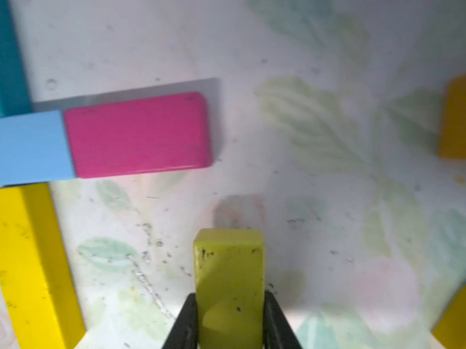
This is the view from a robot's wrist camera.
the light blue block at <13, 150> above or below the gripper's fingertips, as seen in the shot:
above
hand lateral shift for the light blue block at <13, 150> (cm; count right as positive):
-9.9
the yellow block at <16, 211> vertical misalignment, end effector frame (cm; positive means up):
3.3
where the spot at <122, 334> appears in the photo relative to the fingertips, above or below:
below
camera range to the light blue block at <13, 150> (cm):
9.0
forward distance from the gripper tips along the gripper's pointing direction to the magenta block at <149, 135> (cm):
2.1
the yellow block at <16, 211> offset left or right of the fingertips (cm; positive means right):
-10.5
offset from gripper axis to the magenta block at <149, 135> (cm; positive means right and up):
-3.5, 6.7
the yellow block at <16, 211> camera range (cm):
9.7
